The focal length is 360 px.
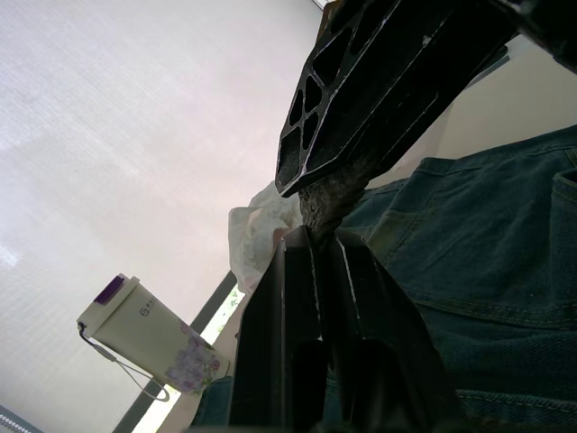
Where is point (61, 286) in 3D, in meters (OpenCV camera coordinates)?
(-0.458, 0.141, 0.707)

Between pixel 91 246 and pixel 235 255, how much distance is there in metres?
0.39

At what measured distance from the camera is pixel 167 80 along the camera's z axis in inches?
37.94

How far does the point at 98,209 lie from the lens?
0.80 metres

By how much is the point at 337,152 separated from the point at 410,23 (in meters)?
0.03

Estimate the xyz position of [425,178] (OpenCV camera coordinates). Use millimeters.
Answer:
(149, -42, 388)

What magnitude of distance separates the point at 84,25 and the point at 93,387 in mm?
839

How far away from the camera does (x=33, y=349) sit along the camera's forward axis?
0.65m

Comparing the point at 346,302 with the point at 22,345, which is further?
the point at 22,345

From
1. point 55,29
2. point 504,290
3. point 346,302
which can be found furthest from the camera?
point 55,29

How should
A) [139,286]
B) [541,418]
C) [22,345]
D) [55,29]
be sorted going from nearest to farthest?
[541,418], [139,286], [22,345], [55,29]

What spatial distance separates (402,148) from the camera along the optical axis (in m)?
0.08

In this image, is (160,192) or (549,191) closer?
(549,191)

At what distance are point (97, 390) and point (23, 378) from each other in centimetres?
12.4

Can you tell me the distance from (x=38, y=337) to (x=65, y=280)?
114 mm

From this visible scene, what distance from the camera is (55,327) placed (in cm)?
67.5

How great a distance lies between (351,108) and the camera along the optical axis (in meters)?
0.07

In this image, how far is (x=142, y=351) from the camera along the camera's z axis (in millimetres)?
436

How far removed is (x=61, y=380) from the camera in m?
0.65

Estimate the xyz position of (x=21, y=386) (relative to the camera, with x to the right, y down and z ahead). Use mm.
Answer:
(-474, 300, 621)

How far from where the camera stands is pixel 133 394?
683 mm

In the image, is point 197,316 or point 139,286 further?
point 197,316

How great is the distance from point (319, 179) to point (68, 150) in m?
0.89
